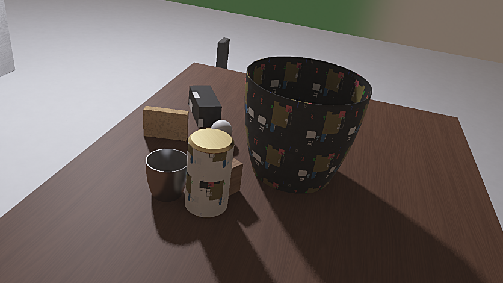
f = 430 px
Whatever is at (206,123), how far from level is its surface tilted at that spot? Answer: roughly 90°
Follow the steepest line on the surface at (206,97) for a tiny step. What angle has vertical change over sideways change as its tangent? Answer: roughly 0°
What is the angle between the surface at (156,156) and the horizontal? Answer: roughly 89°
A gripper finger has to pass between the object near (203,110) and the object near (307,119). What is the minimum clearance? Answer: roughly 11 cm
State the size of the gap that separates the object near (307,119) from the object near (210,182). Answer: roughly 6 cm
